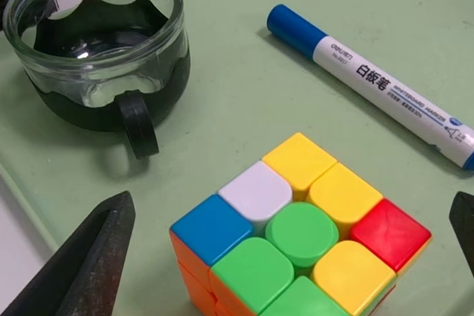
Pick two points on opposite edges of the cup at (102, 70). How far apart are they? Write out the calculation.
Physical size ≈ 7.1 cm
Opposite edges: (24, 70), (189, 70)
Apparent size = 189 - 24 = 165 px
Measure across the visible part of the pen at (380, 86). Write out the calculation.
Physical size ≈ 1.5 cm
Opposite edges: (370, 101), (389, 75)
Apparent size = √((389 - 370)² + (101 - 75)²) = 32 px
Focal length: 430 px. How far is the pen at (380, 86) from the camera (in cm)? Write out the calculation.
Depth = focal length × physical size / apparent size = 430 × 1.5 / 32 = 20.2 cm
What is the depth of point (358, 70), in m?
0.219
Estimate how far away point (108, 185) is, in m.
0.198
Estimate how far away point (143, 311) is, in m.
0.169
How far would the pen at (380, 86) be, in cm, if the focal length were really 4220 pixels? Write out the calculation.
Depth = focal length × physical size / apparent size = 4220 × 1.5 / 32 = 197.8 cm
